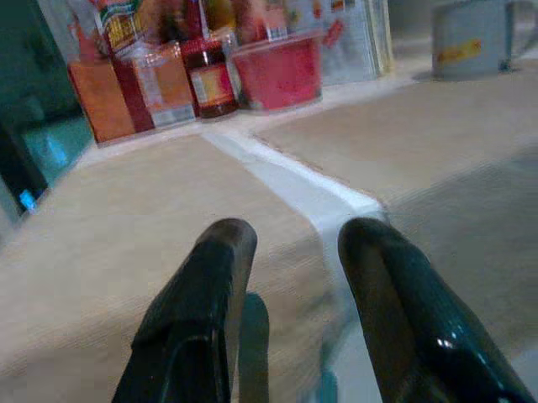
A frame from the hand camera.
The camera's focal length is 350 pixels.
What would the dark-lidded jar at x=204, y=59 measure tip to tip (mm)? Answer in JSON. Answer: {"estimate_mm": 111}
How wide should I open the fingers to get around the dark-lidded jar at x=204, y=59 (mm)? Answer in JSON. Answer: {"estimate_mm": 55}
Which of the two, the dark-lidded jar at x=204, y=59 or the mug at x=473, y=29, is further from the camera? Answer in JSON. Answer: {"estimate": "dark-lidded jar"}
